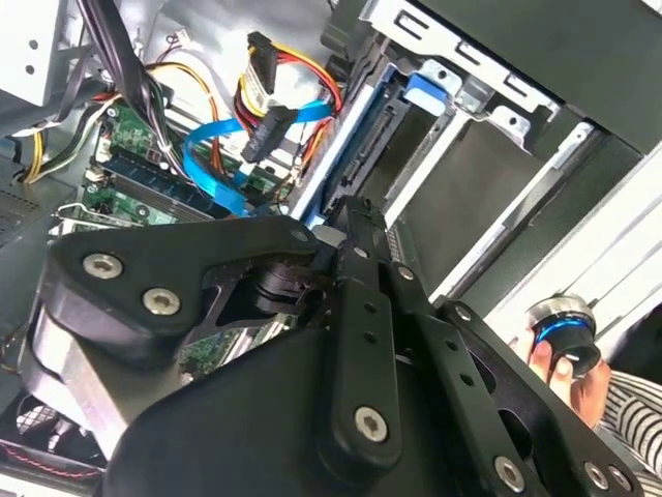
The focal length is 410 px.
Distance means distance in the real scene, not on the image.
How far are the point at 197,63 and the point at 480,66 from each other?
0.762 ft

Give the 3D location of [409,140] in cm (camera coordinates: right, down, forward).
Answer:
(3.5, -4.6, 17.9)

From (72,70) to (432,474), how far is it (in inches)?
10.59

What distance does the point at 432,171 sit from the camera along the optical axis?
343 mm

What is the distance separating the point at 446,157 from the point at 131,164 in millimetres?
249

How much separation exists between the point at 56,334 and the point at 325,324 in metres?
0.049

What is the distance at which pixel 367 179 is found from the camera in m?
0.190

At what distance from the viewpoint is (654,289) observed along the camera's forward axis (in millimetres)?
409

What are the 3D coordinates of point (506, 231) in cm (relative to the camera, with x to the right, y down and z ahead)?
(7.9, -0.7, 18.3)

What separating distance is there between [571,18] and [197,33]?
25.2 cm

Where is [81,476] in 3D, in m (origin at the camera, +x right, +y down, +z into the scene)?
(-0.189, 0.175, 0.309)

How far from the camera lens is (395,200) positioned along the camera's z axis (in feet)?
0.632

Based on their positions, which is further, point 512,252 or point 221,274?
point 512,252

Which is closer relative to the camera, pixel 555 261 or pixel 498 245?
pixel 498 245

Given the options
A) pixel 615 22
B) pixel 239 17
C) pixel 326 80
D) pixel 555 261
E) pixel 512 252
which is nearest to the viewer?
pixel 615 22

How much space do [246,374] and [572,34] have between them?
15.1 centimetres

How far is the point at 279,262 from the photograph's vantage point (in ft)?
0.349

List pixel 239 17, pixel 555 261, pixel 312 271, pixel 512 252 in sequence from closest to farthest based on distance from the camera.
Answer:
pixel 312 271 < pixel 512 252 < pixel 239 17 < pixel 555 261

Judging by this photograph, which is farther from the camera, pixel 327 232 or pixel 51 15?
pixel 51 15

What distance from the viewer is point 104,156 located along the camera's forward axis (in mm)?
310

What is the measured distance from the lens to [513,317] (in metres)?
0.433

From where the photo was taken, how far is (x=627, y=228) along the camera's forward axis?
1.230 ft

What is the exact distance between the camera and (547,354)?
0.389m
